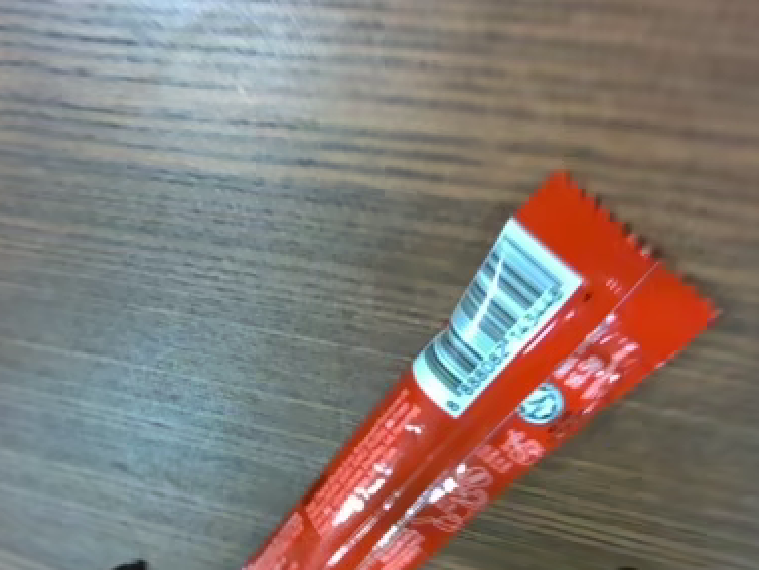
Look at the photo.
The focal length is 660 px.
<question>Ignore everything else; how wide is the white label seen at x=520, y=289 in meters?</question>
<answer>0.014 m</answer>
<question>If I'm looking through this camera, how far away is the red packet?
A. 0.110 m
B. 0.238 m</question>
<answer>A</answer>
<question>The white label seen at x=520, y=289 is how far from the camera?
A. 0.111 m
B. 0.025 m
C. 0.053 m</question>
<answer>A</answer>
